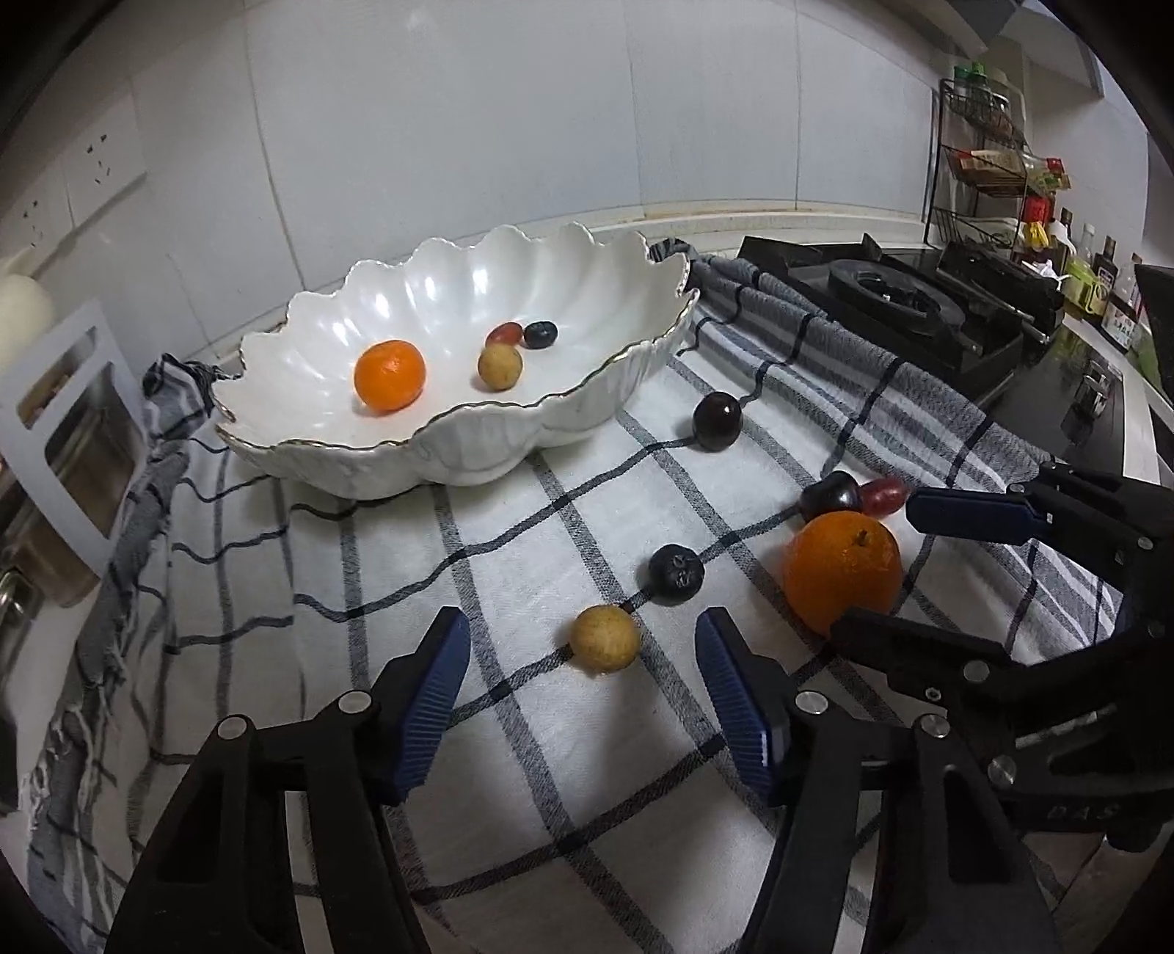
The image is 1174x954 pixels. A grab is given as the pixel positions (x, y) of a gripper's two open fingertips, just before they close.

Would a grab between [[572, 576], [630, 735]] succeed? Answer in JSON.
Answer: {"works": true}

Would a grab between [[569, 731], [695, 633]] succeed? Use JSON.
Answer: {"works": false, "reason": "slips"}

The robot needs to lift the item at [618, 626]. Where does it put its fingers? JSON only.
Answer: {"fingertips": [[541, 652], [670, 641]]}

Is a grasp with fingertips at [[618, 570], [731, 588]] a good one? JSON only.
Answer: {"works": true}

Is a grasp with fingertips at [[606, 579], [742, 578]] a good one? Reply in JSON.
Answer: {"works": true}

